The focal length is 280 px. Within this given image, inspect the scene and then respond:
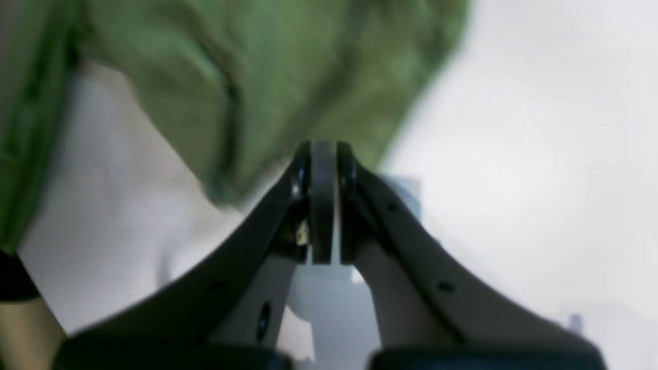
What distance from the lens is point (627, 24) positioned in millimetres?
104

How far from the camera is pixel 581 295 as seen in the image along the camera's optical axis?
0.112 meters

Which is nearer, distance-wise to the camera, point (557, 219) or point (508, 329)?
point (508, 329)

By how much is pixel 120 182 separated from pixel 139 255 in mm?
63

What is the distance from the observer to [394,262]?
6.6 cm

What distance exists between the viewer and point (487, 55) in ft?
0.404

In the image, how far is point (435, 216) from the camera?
0.133m

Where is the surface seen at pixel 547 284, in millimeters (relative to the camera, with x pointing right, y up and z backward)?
(90, -41, -116)

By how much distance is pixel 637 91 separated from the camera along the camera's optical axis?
0.338 ft

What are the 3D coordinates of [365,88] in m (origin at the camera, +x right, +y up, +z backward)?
(0.017, 0.047, -0.137)

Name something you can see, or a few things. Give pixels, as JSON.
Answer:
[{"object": "green cloth", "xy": [288, 77]}]

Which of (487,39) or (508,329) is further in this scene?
(487,39)

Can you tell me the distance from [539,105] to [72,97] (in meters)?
0.350

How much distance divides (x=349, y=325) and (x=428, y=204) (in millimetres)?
78

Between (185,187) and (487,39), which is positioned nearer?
(487,39)

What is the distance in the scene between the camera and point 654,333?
103 mm

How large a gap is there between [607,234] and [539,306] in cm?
3.9

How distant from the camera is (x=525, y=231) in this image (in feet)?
0.391
